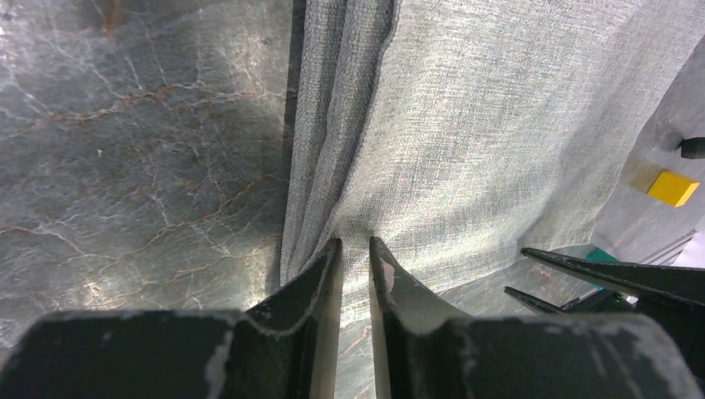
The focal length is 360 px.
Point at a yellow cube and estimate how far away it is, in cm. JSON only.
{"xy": [674, 187], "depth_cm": 33.5}
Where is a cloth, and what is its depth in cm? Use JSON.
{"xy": [478, 103], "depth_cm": 15.1}
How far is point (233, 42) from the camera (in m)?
0.093
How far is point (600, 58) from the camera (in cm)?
18.4
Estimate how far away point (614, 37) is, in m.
0.182
